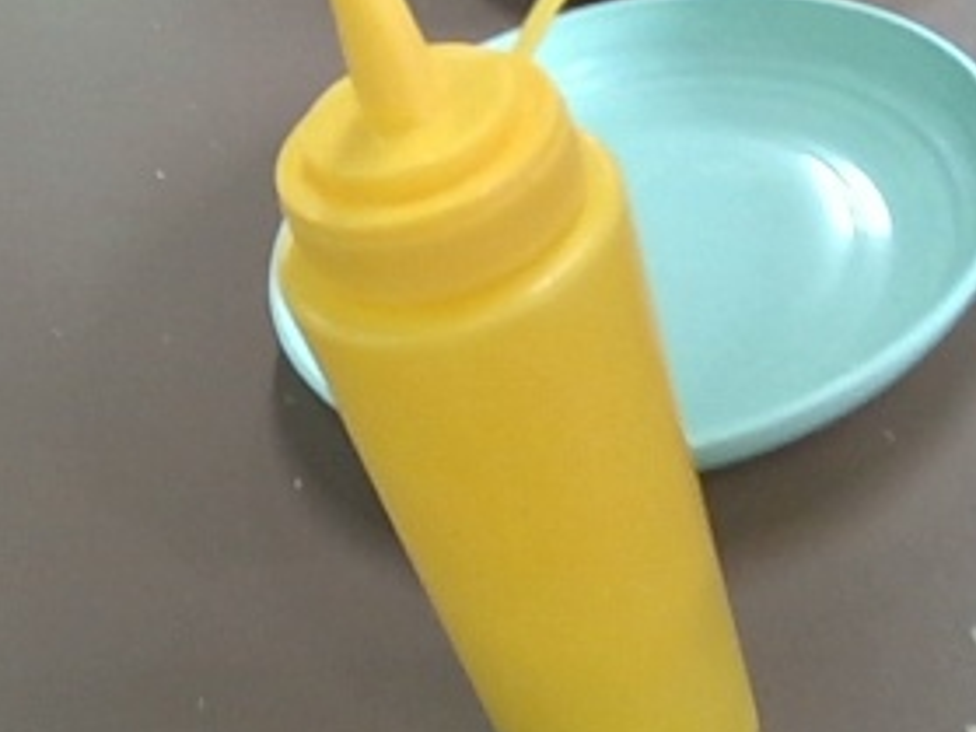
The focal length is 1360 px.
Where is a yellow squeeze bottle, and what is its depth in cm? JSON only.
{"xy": [463, 278], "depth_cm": 16.0}
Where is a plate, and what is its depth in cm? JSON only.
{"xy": [820, 155], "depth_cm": 38.3}
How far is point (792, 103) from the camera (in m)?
0.400
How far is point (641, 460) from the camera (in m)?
0.190
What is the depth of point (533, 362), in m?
0.168
